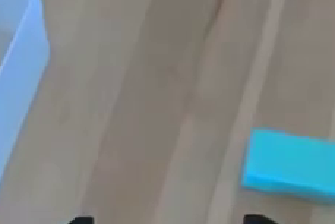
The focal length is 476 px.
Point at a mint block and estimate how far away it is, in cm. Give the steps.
Position in the image: (302, 165)
Endpoints: (297, 193), (306, 137)
Size in the image = sqrt((306 - 297)^2 + (193 - 137)^2) = 57 px
True size: about 3.4 cm
Distance from the camera = focal length * true size / size in the image = 476 * 3.4 / 57 = 28.4 cm
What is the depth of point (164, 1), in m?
0.358
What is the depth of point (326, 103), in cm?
31.9
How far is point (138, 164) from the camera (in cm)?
32.2
